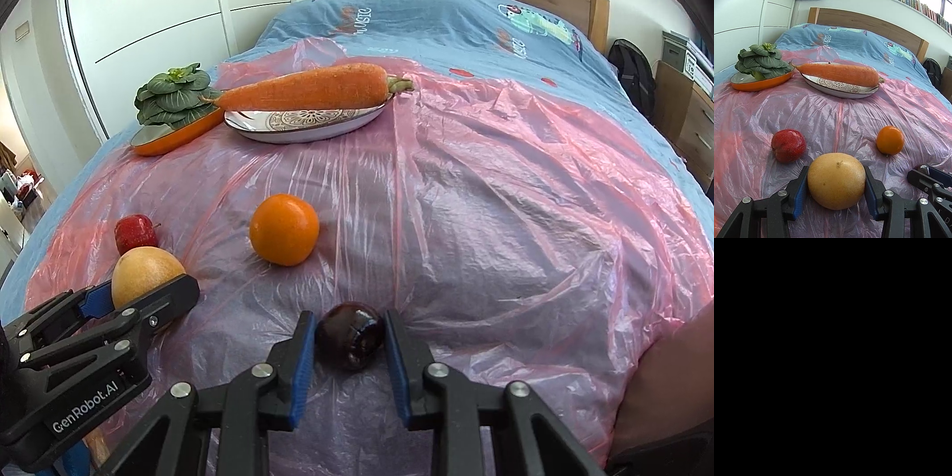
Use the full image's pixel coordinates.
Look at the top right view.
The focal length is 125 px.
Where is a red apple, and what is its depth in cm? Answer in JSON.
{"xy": [788, 145], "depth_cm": 10.9}
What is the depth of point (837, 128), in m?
0.16
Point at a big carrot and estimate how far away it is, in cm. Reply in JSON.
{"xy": [838, 71], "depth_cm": 23.4}
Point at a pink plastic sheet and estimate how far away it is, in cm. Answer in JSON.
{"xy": [753, 126], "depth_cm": 13.0}
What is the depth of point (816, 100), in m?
0.19
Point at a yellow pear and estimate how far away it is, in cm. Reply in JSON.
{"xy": [836, 181], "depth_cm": 8.5}
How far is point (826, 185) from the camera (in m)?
0.09
